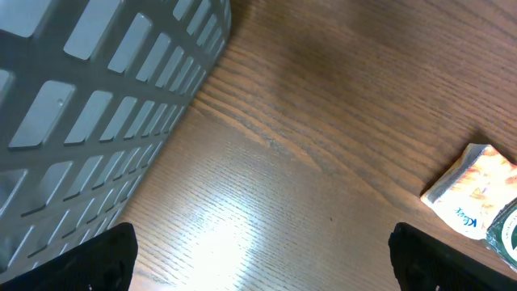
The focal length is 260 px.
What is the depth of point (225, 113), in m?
0.278
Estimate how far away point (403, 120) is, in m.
0.262
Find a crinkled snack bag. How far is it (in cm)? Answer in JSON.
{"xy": [474, 189], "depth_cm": 23.1}
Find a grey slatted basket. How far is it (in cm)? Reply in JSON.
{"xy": [108, 60], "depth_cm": 11.5}
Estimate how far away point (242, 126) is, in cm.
27.7
